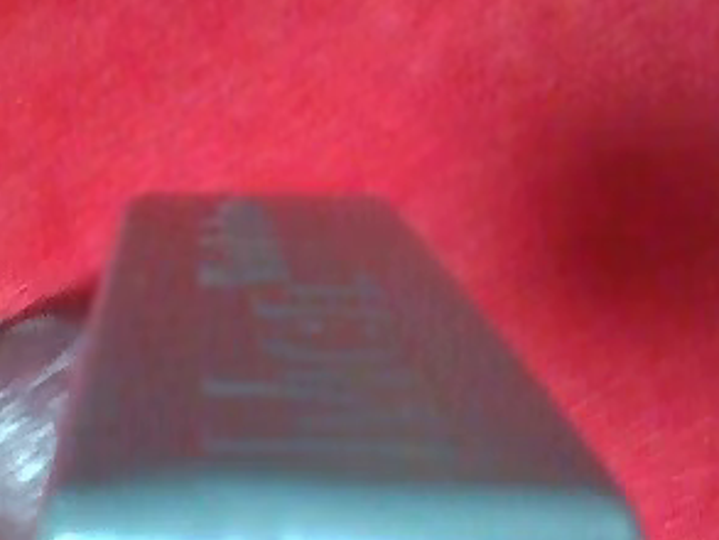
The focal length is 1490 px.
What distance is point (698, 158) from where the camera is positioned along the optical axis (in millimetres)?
356

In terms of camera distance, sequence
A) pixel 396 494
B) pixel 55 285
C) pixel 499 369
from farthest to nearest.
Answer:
pixel 55 285
pixel 499 369
pixel 396 494

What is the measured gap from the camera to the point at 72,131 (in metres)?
0.341

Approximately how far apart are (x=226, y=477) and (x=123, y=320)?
3.6 cm

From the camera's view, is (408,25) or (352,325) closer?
(352,325)

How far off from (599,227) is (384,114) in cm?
5.7

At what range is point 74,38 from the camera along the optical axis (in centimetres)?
34.0

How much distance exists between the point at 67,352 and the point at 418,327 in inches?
7.20

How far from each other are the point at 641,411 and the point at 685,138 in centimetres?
6.4

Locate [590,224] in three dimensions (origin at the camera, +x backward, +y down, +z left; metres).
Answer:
(-0.355, -0.010, -0.053)

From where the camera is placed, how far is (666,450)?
36.1 cm

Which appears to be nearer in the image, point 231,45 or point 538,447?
point 538,447

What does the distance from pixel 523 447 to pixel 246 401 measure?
0.063 ft

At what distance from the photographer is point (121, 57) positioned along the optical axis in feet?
1.119

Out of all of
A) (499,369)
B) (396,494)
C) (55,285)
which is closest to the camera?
(396,494)

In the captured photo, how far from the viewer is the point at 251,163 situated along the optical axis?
34.6 centimetres

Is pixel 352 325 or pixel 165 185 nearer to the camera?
pixel 352 325

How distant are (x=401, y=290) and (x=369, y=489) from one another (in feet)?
0.160

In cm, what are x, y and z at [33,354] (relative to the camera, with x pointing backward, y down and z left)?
(-29.3, 1.7, 6.5)

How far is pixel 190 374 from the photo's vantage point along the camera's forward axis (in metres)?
0.107

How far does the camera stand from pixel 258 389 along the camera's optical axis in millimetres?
104

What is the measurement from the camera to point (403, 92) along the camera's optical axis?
348mm

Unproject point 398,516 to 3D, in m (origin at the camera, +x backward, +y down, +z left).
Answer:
(-0.086, 0.014, -0.002)
